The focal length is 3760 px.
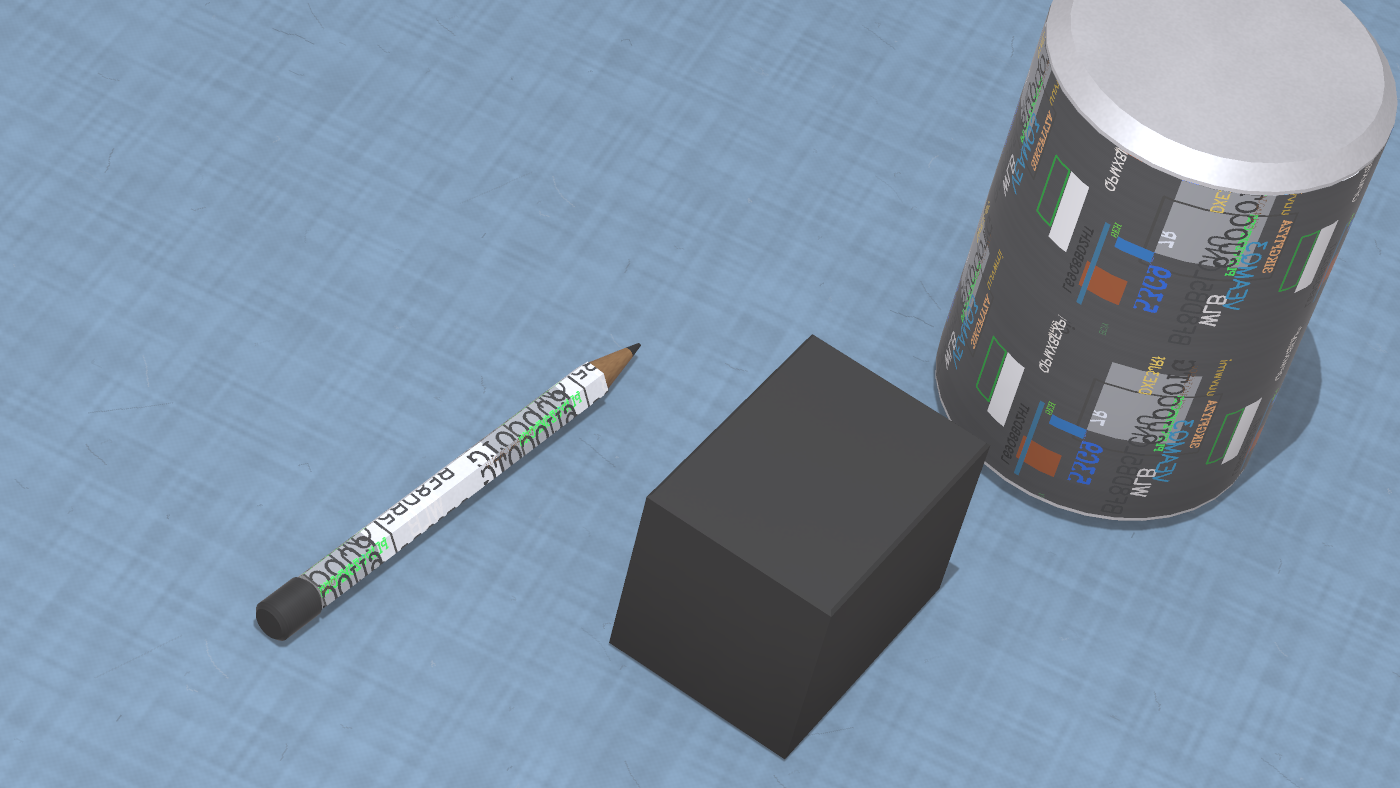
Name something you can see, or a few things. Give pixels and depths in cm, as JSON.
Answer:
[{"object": "pencil", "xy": [437, 497], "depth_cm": 78.2}, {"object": "can", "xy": [1159, 243], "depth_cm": 75.7}]

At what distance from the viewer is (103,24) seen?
34.30 inches

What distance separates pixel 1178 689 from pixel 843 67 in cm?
19.3

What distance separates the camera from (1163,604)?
80.9 centimetres

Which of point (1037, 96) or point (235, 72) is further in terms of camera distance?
point (235, 72)

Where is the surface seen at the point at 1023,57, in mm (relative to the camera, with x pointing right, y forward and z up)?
(79, 921, 83)

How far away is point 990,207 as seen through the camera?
2.622 ft

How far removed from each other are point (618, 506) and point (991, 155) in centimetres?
15.2

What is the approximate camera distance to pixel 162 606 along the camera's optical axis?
76.1 centimetres

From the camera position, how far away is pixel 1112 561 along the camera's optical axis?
81.5 centimetres

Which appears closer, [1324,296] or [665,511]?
[665,511]

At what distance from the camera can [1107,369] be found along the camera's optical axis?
78.5 centimetres

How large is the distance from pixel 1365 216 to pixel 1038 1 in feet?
0.325

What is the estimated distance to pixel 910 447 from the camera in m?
0.761

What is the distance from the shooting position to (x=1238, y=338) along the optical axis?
77.8cm

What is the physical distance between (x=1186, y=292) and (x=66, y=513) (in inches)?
9.21

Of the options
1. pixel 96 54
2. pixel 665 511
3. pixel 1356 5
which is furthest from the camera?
pixel 1356 5

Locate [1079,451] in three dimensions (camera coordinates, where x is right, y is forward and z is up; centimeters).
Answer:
(8.1, 80.4, -1.2)
